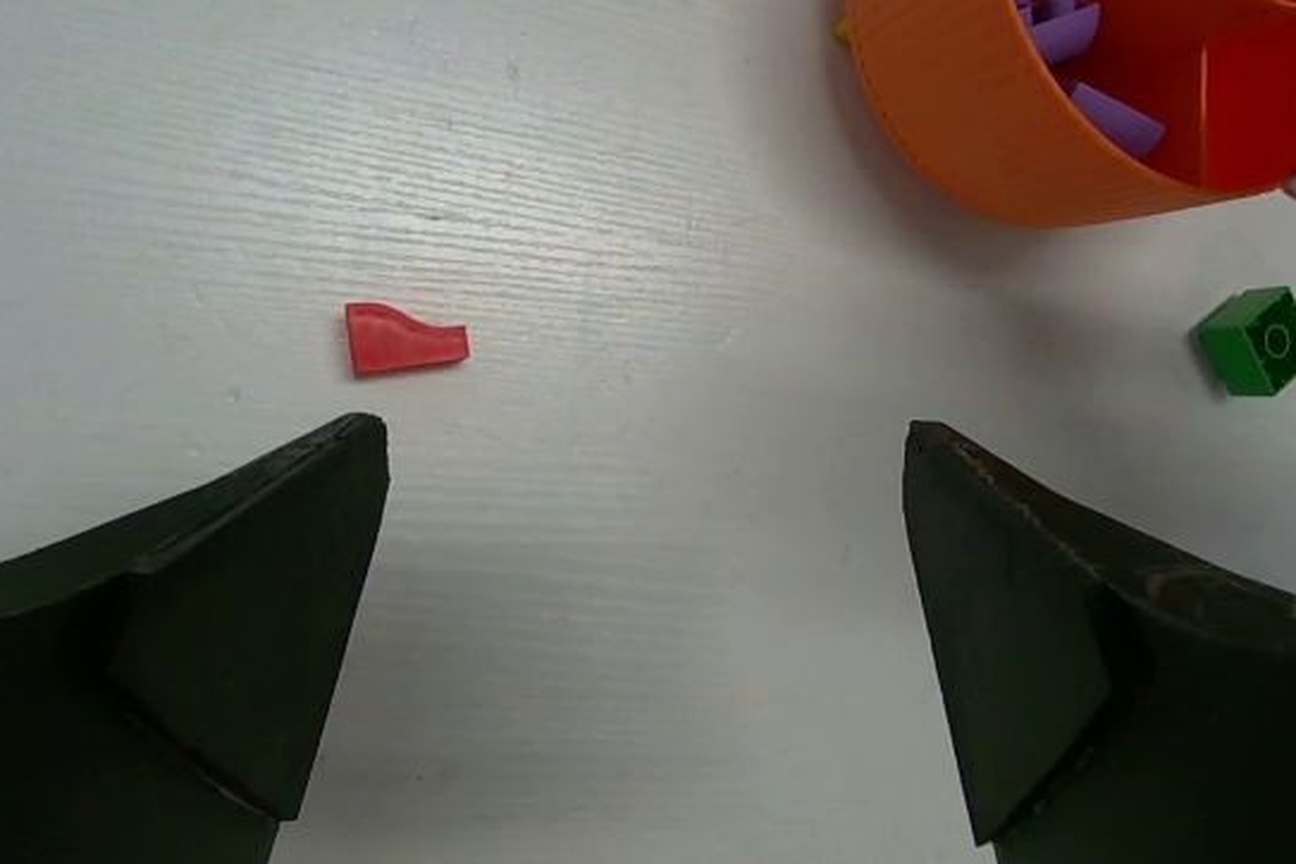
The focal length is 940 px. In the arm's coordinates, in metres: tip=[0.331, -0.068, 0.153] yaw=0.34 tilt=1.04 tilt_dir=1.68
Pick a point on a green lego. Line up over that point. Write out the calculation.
Green lego: pixel (1256, 340)
Spot straight below the gripper: (491, 435)
Error right in the image: about 0.287 m
Error up in the image: about 0.035 m
Image right, in the arm's axes = (cos(yaw), sin(yaw)) = (cos(0.34), sin(0.34)) = (0.943, 0.333)
Image up, in the arm's axes = (-sin(yaw), cos(yaw)) = (-0.333, 0.943)
Move = error right * image right + error up * image up = 0.287 * (0.943, 0.333) + 0.035 * (-0.333, 0.943) = (0.259, 0.129) m
Target = tip + move = (0.331, -0.068) + (0.259, 0.129) = (0.590, 0.061) m
Distance to move = sqrt(0.259^2 + 0.129^2) = 0.289 m
Already lined up (within 0.02 m)? 0.289 >= 0.02, so no
